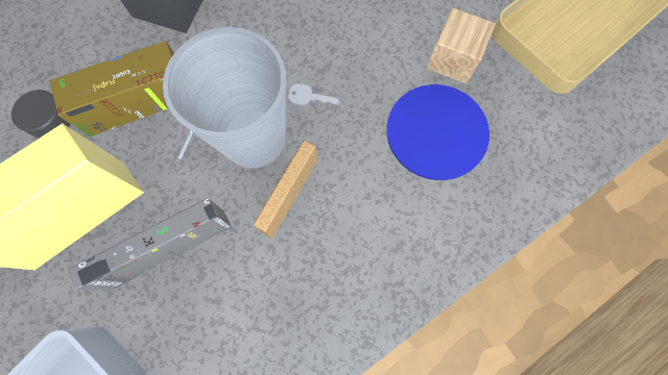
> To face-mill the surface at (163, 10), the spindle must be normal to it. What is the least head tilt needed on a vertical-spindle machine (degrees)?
90
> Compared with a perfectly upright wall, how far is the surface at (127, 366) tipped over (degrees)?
0
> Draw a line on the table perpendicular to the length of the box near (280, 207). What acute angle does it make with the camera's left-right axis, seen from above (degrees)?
28
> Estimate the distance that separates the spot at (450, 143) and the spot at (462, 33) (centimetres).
8.7
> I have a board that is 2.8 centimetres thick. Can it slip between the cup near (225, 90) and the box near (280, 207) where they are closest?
Nope
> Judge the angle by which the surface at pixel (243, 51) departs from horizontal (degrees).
83
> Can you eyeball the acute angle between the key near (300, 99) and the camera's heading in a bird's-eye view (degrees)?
78
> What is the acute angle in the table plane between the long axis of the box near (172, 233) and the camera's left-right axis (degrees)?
29
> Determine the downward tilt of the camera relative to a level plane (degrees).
75
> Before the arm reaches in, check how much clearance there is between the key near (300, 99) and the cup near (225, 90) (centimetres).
1.7
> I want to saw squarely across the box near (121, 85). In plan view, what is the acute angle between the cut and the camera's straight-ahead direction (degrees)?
23
